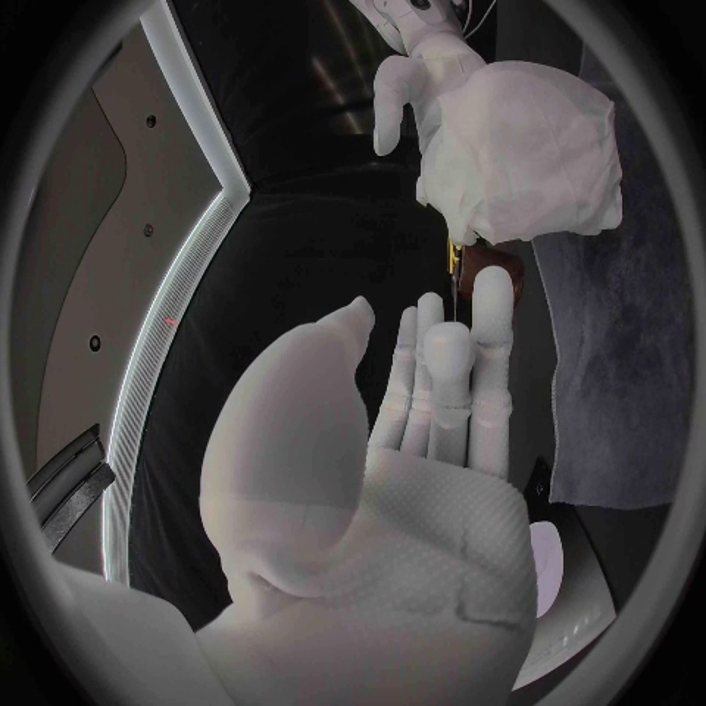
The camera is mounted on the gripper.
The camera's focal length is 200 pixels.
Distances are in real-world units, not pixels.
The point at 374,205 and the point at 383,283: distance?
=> That's roughly 41.2cm.
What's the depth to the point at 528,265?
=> About 22.9cm.
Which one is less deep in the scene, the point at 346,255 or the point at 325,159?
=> Closer: the point at 346,255
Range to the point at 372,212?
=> Maybe 90.2cm.
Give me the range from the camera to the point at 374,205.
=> Looks like 91.5cm.
